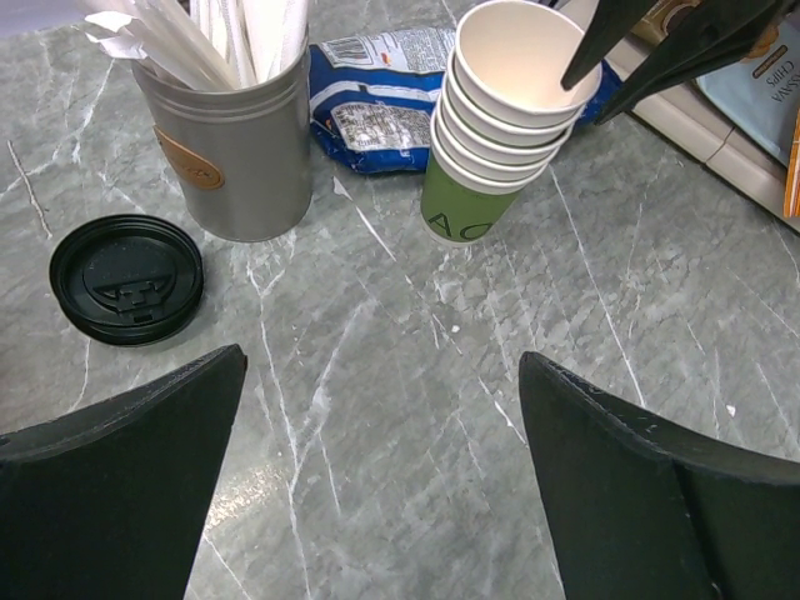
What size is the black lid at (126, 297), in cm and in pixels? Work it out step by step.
Real span: about 9.5 cm
Edges: (126, 215), (126, 345)
Span in pixels = 345 - 215 = 130 px
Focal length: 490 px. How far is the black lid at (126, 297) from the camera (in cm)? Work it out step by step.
Depth = focal length * real span / span in pixels = 490 * 9.5 / 130 = 35.8 cm
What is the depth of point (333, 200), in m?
0.43
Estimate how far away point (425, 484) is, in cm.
34.6
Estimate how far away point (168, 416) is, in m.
0.10
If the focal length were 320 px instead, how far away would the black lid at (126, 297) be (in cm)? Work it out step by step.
Depth = focal length * real span / span in pixels = 320 * 9.5 / 130 = 23.4 cm
